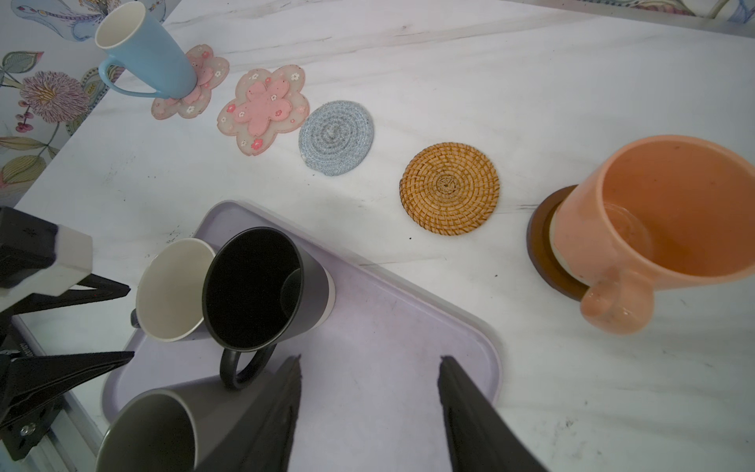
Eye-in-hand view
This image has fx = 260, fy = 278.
- Give the straight-line distance between the peach cup at (661, 228) and the tool tip. Measure in millimeters. Tell me briefly.
- Looks like 275 millimetres.
- How much do the fingers need to go left or right to get in line with the dark brown coaster at (541, 245)? Measure in millimeters. Tell me briefly.
- 166 millimetres right, approximately.
- What is the depth gap between the gripper fingertips and the dark brown coaster at (541, 245), along the approach direction only? Measure in millimeters. Answer in a sentence.
- I'd say 159 millimetres.
